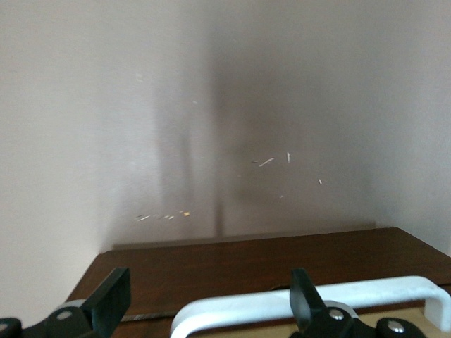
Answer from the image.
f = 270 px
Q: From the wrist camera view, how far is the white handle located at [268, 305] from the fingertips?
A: About 0.038 meters
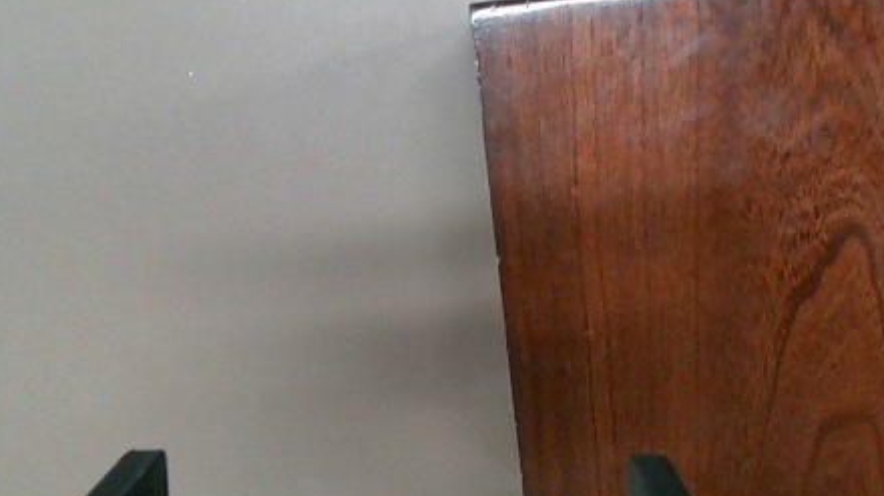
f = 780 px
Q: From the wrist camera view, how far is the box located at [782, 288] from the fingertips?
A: About 0.244 meters
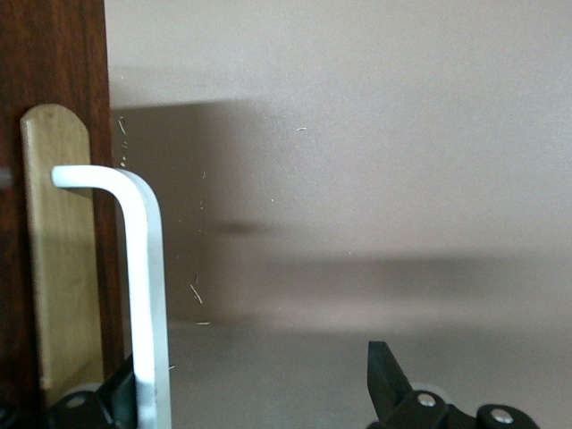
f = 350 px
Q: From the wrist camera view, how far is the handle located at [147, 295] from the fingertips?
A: About 0.074 meters
